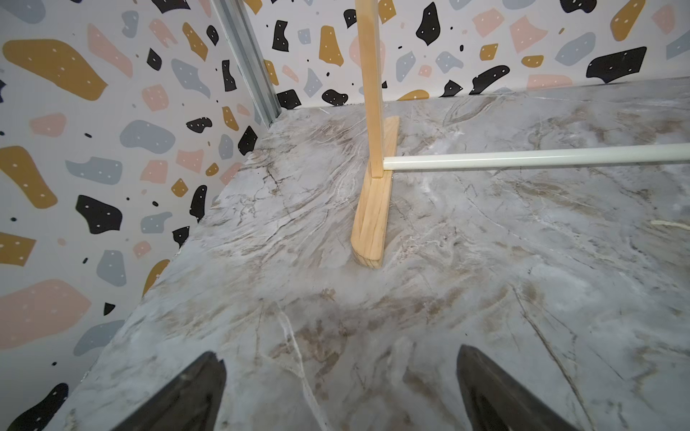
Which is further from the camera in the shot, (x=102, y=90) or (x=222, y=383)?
(x=102, y=90)

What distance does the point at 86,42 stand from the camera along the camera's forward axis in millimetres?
241

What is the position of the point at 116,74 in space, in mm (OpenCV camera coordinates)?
(-246, -154, 266)

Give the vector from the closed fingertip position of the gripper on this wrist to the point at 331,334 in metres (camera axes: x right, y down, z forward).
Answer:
(-0.007, 0.026, 0.084)

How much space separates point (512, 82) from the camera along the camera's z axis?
35.4 centimetres

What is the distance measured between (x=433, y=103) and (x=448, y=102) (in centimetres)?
2.1

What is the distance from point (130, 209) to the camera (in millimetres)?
282

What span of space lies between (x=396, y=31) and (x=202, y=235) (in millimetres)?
364

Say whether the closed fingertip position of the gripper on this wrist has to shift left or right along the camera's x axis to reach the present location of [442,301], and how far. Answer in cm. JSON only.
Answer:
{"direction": "right", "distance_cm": 7.5}

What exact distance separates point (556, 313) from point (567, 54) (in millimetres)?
350

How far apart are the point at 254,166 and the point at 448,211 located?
10.43 inches

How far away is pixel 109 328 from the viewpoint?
0.261m

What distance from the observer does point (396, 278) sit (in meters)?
0.196

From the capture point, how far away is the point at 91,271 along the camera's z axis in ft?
0.817

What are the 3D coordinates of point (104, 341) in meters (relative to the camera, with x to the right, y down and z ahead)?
(-0.251, 0.116, 0.256)

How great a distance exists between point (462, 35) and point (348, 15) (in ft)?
0.525

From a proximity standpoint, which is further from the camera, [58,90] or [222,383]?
[58,90]

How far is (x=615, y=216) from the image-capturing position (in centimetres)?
19.3

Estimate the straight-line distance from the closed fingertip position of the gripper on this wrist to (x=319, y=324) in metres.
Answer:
0.094

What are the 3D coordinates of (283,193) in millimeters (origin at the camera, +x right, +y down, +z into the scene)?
(-71, -35, 296)

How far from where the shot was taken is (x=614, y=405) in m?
0.127

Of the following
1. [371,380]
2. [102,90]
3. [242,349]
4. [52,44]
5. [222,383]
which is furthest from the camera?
[102,90]

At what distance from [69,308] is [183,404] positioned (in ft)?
0.892

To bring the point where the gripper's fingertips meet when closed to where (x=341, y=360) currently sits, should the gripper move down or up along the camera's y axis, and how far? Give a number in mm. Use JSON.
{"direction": "down", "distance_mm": 37}

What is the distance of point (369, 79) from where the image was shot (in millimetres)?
187

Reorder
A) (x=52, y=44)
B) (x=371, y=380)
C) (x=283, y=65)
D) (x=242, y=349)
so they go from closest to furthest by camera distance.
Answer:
(x=371, y=380), (x=242, y=349), (x=52, y=44), (x=283, y=65)
